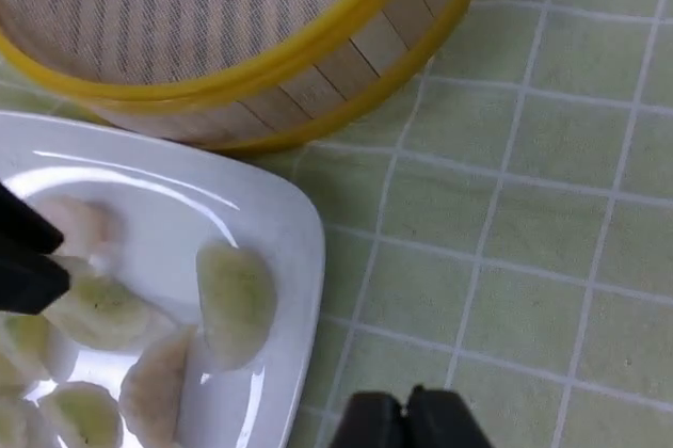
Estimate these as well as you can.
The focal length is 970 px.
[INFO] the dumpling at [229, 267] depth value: 0.43 metres.
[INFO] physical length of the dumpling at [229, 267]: 0.05 metres.
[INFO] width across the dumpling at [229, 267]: 0.03 metres.
